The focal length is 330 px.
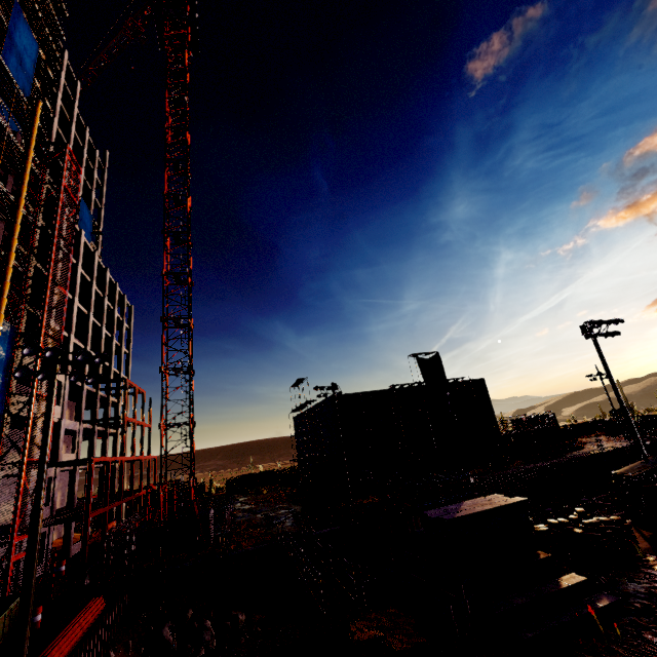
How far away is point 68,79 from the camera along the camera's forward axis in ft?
152

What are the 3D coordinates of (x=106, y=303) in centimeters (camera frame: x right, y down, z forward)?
(-2818, -319, 4166)

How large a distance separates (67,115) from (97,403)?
1500 inches

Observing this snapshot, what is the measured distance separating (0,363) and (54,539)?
27899mm

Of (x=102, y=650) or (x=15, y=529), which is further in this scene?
(x=15, y=529)

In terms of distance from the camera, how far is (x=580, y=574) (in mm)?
13266

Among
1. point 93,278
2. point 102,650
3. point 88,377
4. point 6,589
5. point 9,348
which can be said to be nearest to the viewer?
point 88,377

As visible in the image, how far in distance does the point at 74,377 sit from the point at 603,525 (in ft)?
75.5

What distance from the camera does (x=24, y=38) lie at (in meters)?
30.5

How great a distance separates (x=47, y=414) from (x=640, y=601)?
2162 cm

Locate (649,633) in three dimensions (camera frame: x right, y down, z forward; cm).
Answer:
(923, 879, 945)

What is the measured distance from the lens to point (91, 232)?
4784 cm

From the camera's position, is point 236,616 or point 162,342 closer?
point 236,616

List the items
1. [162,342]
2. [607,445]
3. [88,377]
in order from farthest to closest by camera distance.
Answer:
[607,445] → [162,342] → [88,377]

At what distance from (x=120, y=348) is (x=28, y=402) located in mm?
29732

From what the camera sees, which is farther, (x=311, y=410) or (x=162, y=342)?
(x=311, y=410)

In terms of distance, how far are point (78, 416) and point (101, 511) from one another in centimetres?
1097

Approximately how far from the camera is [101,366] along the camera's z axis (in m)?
38.9

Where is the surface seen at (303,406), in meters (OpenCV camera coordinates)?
(-3.94, 12.14, 51.44)

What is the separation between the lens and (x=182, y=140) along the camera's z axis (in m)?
41.8

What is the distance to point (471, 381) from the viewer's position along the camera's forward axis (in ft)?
158

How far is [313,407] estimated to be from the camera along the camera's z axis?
50.4 meters

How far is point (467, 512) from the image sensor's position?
13.2 m
